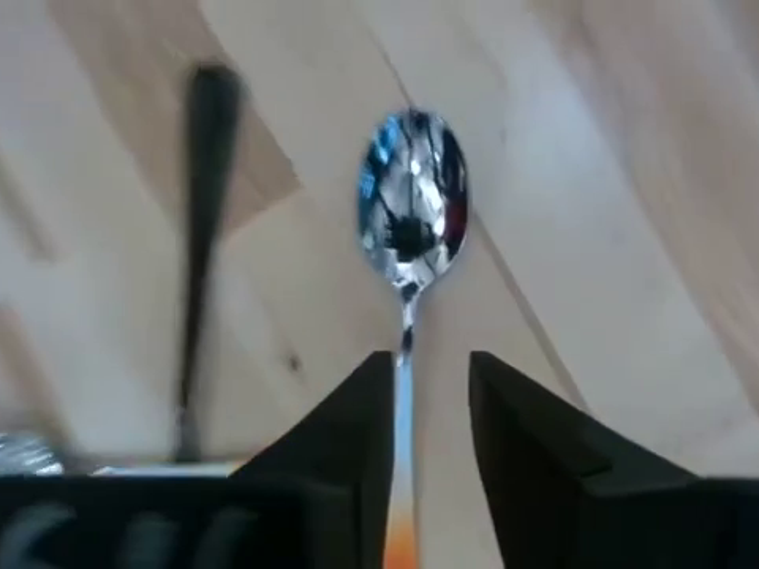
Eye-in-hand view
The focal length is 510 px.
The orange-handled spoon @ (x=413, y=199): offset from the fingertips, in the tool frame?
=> Left 2 millimetres / up 27 millimetres / forward 54 millimetres
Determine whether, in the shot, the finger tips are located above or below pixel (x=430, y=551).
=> Above
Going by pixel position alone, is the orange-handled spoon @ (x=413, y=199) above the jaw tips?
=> Yes
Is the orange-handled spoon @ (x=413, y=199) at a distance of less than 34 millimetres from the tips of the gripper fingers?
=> No
